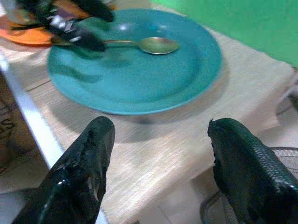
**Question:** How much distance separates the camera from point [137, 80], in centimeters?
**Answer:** 25.3 centimeters

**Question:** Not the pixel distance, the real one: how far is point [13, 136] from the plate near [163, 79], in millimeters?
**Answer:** 848 millimeters

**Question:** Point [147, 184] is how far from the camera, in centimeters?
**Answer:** 17.9 centimeters

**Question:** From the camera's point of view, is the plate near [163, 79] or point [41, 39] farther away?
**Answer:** point [41, 39]

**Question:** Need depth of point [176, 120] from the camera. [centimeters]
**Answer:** 22.2 centimeters

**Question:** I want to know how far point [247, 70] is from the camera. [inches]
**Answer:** 10.8 inches

